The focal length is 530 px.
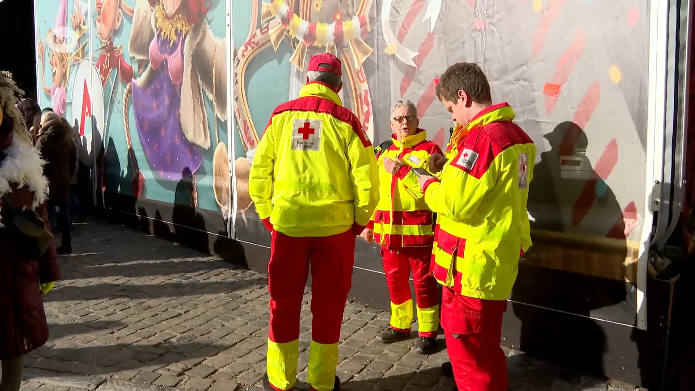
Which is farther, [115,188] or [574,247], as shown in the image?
[115,188]

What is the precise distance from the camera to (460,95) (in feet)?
9.77

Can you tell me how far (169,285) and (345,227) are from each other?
3.34m

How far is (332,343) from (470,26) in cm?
267

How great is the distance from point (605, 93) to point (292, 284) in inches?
95.3

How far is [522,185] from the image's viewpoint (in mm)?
2850

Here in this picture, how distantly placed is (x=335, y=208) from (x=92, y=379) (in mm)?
2104

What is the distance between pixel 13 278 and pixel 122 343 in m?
1.69

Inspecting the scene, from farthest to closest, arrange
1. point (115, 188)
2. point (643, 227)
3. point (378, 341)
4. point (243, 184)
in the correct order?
1. point (115, 188)
2. point (243, 184)
3. point (378, 341)
4. point (643, 227)

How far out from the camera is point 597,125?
3.62 m

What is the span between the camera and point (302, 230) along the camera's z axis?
3.20 meters

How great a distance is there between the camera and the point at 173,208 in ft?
25.6

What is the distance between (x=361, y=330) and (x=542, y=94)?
2.39 meters

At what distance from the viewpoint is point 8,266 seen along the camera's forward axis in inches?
109

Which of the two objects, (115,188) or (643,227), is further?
(115,188)

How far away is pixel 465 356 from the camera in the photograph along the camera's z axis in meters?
2.85

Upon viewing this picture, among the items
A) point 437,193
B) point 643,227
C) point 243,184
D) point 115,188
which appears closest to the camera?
point 437,193

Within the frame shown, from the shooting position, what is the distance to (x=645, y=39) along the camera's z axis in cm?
337

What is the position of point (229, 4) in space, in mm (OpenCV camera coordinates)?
(-1427, -2317, 6457)

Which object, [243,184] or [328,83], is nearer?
[328,83]

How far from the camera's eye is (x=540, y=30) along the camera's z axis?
12.6ft

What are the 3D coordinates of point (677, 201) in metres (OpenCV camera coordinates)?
(2.07, 0.04, 3.34)

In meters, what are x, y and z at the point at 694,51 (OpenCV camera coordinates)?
(2.16, -0.89, 3.31)
